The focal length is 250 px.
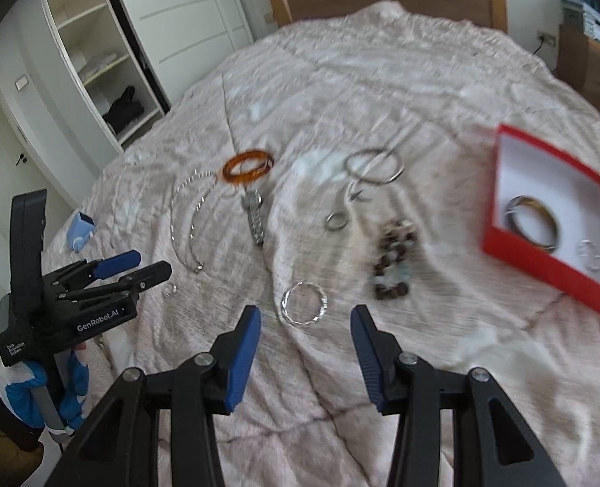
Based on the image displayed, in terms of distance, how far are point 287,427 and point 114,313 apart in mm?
151

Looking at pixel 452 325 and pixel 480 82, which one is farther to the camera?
pixel 480 82

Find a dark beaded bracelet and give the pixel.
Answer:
[394, 260]

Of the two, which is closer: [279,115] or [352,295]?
[352,295]

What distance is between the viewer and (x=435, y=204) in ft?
0.732

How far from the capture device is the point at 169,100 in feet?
3.390

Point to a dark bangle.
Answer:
(533, 225)

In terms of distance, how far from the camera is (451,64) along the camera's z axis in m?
0.481

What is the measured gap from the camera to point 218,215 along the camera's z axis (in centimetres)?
29.4

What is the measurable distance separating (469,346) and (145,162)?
2.113 ft

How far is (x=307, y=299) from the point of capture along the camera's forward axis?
0.209 metres

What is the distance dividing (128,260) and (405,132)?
379mm

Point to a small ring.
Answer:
(336, 221)

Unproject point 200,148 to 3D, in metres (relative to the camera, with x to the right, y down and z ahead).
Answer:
(-0.186, -0.177, 0.424)

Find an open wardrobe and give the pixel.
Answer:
[104,71]

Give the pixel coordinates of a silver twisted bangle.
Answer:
(304, 302)

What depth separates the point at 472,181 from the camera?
0.754ft

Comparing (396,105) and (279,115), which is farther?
(279,115)

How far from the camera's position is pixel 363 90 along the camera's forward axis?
1.354ft

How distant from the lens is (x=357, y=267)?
0.698 feet

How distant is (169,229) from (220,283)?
12.9 cm

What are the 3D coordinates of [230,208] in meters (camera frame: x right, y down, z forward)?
(-0.084, -0.041, 0.294)

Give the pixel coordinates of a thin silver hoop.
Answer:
(375,166)
